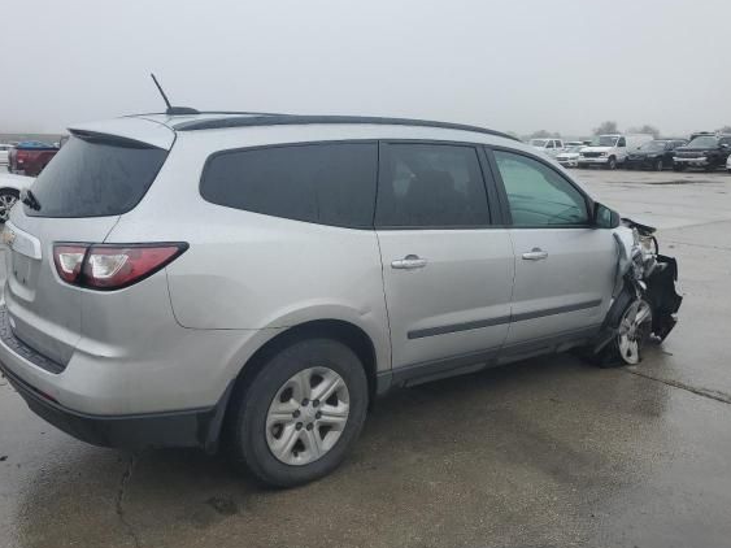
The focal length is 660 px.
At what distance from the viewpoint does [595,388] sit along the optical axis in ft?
14.7

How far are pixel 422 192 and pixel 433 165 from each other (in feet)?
0.67

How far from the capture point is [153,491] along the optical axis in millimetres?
3078

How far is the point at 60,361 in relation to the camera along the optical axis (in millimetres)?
2713

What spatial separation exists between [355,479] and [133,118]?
6.89 feet

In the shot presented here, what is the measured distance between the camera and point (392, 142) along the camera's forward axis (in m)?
3.49

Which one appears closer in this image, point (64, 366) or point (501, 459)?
point (64, 366)

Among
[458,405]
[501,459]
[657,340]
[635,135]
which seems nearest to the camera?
[501,459]

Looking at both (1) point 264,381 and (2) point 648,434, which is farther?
(2) point 648,434

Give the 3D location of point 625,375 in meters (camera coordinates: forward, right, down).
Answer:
(4.73, 1.84, 0.72)

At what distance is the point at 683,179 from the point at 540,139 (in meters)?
17.7

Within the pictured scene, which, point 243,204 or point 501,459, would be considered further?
point 501,459

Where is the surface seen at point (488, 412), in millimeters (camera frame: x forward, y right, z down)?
(4060, 754, 846)

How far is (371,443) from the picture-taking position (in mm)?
3617

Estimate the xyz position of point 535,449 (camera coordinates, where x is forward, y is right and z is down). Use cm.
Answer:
(359, 92, 95)

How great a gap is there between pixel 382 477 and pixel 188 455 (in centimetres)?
102

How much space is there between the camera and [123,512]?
2.91 meters

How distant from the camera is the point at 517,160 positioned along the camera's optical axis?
4.10 metres

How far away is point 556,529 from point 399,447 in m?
0.97

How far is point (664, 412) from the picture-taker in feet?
13.5

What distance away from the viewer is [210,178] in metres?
2.83

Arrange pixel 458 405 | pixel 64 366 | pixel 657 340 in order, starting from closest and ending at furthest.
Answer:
pixel 64 366 < pixel 458 405 < pixel 657 340

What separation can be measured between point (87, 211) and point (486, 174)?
86.1 inches
